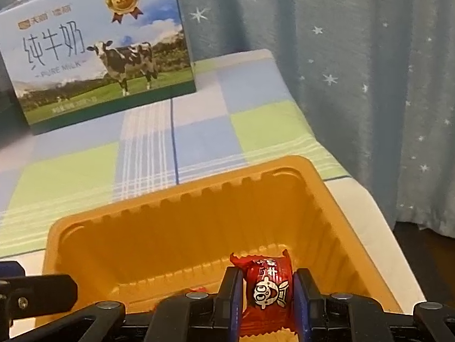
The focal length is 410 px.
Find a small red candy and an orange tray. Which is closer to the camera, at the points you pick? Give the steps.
Small red candy: pixel (266, 274), depth ≈ 13.9 cm
Orange tray: pixel (142, 250), depth ≈ 31.3 cm
Compare the depths: 13.9 < 31.3
Closer: small red candy
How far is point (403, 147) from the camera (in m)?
1.089
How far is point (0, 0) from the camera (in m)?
0.653
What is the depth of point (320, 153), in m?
0.425
